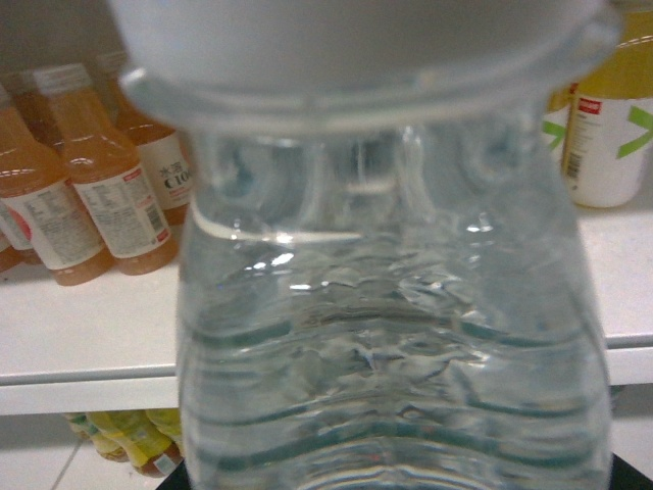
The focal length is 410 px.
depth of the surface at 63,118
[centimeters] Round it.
35 centimetres.
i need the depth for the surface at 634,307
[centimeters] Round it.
28 centimetres.
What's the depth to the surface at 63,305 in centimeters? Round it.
40 centimetres.
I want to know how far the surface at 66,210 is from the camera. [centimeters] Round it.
39 centimetres.
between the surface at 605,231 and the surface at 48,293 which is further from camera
The surface at 48,293.
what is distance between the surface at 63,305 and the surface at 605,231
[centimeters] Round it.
52 centimetres.
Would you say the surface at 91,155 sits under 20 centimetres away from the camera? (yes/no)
No.
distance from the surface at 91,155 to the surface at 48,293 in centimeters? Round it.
17 centimetres.
